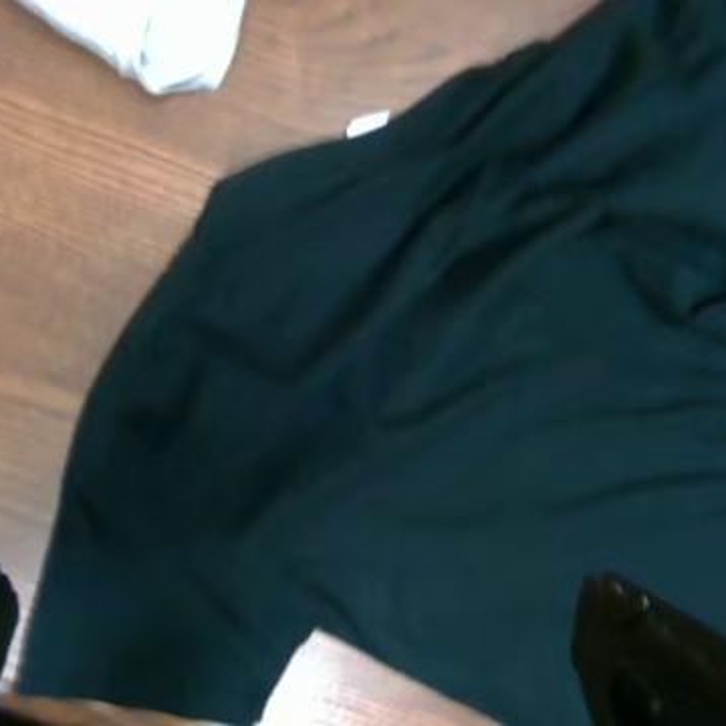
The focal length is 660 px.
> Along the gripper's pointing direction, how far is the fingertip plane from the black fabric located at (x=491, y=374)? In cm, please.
roughly 30.3 centimeters
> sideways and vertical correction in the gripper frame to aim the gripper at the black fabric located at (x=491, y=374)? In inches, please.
4.9 inches to the right; 4.6 inches down
